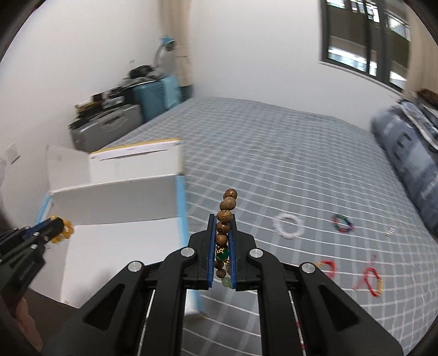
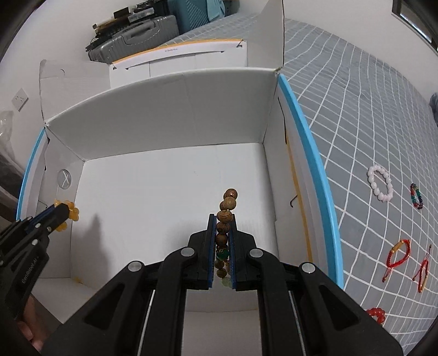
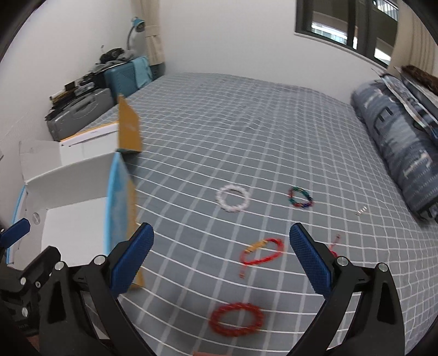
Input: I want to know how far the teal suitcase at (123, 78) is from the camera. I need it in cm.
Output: 82.8 cm
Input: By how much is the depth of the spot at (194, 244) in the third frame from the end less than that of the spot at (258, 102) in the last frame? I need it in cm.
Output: 72.6 cm
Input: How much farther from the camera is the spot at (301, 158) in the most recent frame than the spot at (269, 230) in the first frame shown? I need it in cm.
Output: 14.7 cm
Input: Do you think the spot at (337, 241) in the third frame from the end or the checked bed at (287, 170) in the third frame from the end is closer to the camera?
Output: the spot at (337, 241) in the third frame from the end
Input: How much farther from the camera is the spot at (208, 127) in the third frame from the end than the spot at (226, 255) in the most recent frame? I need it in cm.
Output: 59.5 cm
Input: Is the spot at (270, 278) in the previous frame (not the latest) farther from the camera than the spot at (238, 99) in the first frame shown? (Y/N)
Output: N
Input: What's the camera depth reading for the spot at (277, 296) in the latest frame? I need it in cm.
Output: 21.9 cm
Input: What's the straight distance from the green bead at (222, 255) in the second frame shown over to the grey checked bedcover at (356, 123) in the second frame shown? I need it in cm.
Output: 39.4 cm
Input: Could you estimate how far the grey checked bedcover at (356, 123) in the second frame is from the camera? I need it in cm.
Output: 28.2 cm
